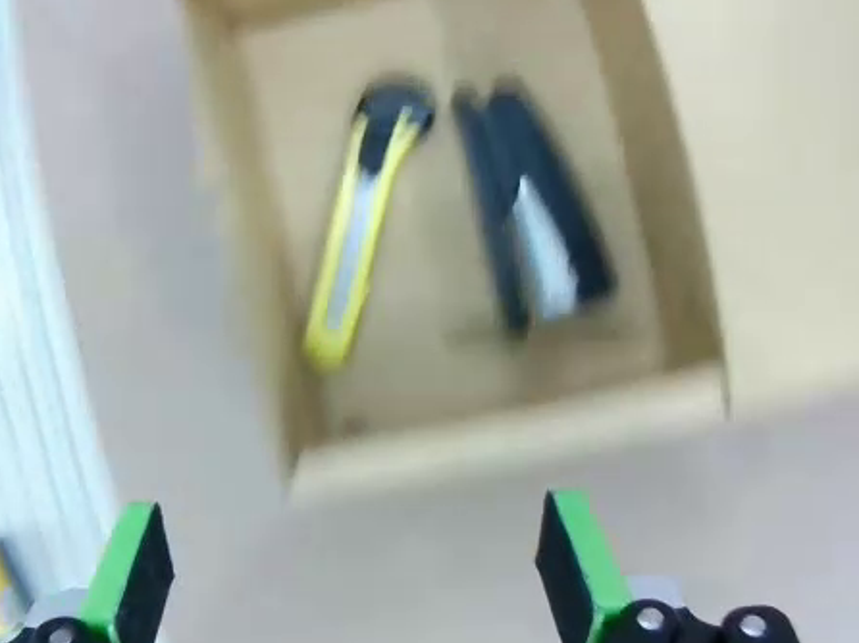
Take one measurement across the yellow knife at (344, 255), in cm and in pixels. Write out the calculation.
Real span ≈ 14.5 cm
Edges: (308, 358), (407, 80)
Apparent span = sqrt((407 - 308)^2 + (358 - 80)^2) = 295 px
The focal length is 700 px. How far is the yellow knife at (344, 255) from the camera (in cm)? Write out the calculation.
Distance from the camera = focal length * real span / apparent span = 700 * 14.5 / 295 = 34.4 cm
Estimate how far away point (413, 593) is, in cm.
36.0
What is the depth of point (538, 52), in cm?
32.2
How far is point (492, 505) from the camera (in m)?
0.35
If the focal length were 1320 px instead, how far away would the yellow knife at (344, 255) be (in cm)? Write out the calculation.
Distance from the camera = focal length * real span / apparent span = 1320 * 14.5 / 295 = 64.9 cm
